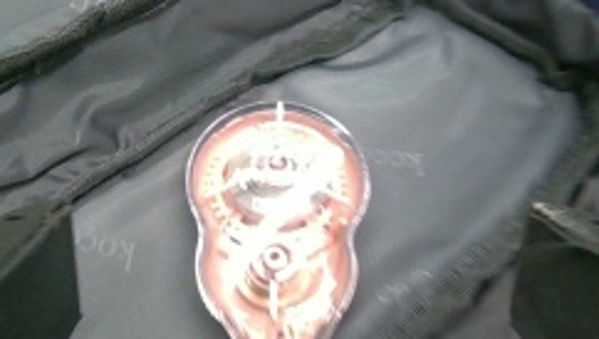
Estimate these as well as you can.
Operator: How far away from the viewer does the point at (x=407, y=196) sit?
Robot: 16.6 cm
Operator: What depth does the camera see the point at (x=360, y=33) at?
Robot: 20.1 cm
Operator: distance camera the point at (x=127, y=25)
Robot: 15.2 cm
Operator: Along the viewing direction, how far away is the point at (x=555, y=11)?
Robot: 18.2 cm
